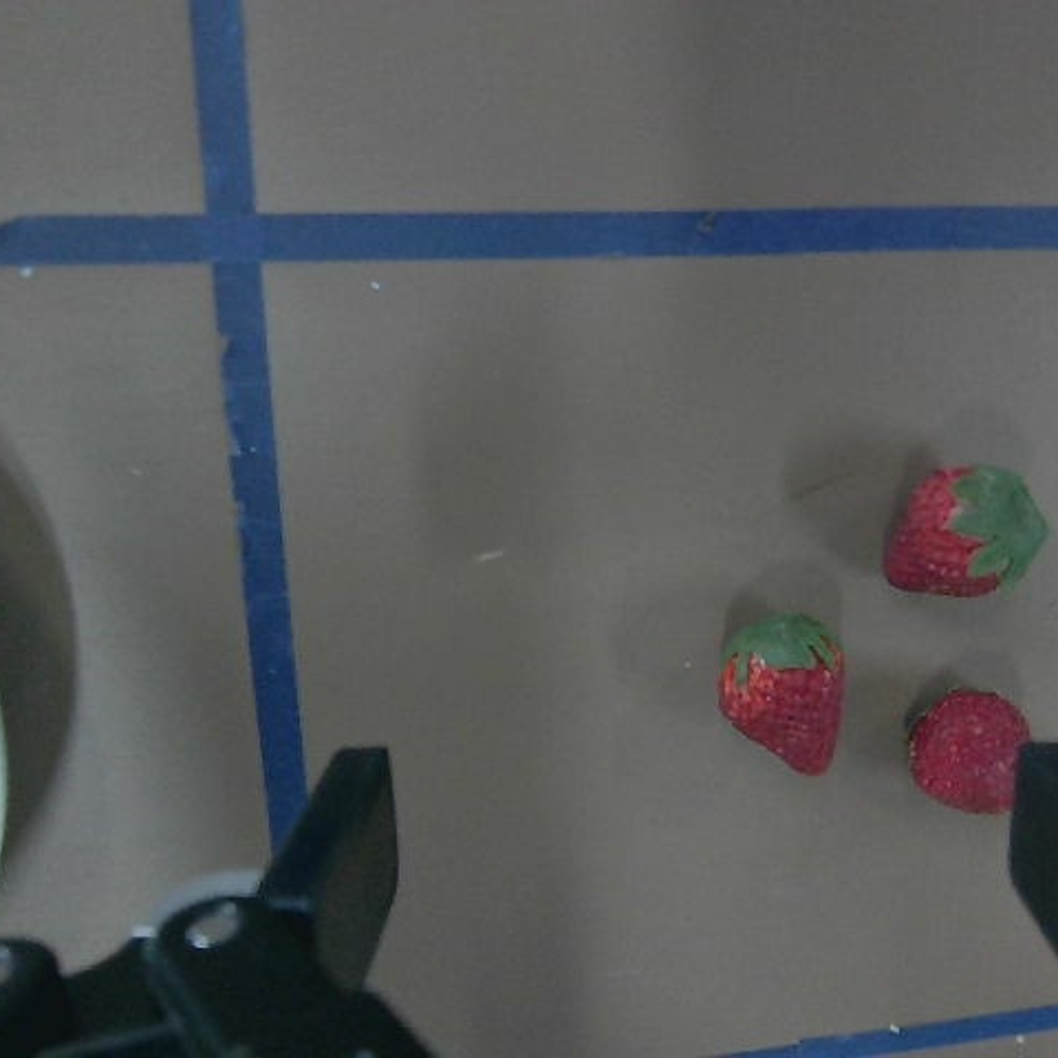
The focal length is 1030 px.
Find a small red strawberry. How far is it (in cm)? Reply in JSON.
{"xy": [781, 666], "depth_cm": 23.7}
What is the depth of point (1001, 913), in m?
0.304
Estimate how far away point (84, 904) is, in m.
0.249
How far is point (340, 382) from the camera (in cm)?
22.5
